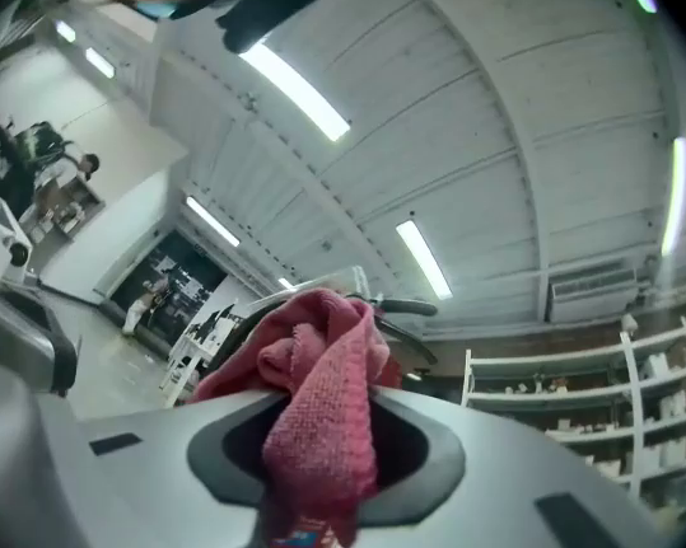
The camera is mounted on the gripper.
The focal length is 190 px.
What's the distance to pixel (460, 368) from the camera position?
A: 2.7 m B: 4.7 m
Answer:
A
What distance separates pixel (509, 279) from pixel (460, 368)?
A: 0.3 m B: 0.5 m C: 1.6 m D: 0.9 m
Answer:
C
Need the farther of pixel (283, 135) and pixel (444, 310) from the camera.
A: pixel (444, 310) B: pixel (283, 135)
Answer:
A
